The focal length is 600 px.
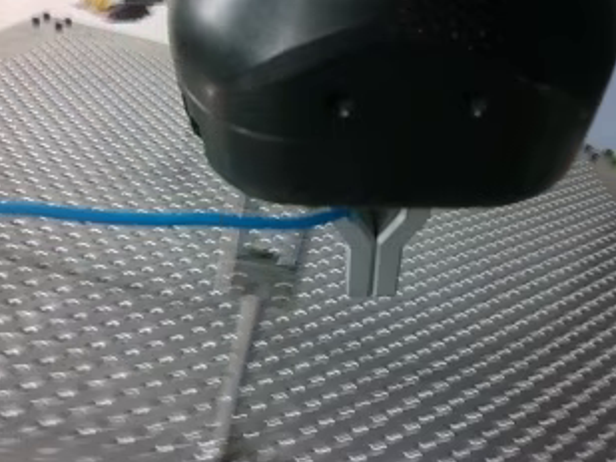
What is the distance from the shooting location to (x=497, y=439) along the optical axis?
0.359m

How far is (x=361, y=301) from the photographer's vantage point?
0.446 m

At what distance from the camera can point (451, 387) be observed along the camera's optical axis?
389mm

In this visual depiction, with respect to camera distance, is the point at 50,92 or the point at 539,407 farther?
the point at 50,92

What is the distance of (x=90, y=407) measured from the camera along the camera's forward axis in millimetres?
321

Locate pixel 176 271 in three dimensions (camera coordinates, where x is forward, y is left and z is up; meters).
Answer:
(0.431, 0.093, -0.029)

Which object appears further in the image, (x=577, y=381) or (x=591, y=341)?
(x=591, y=341)

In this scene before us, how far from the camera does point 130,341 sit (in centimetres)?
36.7

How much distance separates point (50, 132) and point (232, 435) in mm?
373

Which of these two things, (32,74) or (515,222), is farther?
(32,74)

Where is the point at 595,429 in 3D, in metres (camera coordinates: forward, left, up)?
(0.383, -0.185, -0.128)

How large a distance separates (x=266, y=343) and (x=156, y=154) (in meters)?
0.263

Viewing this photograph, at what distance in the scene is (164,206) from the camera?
1.647 feet

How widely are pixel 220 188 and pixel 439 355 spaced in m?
0.248

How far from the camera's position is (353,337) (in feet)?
1.344

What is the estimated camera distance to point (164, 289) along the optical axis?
1.352ft

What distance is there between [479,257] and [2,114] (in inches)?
18.08
